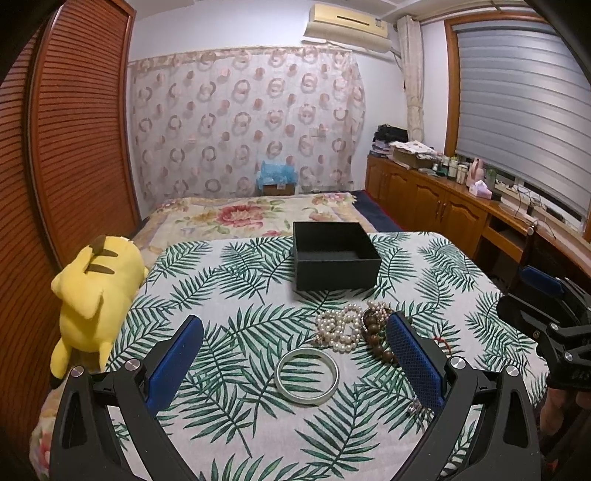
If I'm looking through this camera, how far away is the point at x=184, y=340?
~8.9 cm.
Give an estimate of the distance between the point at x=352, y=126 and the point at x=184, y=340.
~239.5 cm.
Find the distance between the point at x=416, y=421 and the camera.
~16.3 cm.
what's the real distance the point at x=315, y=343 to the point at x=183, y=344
~20.4 cm.
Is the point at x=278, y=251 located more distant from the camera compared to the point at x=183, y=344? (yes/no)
Yes.
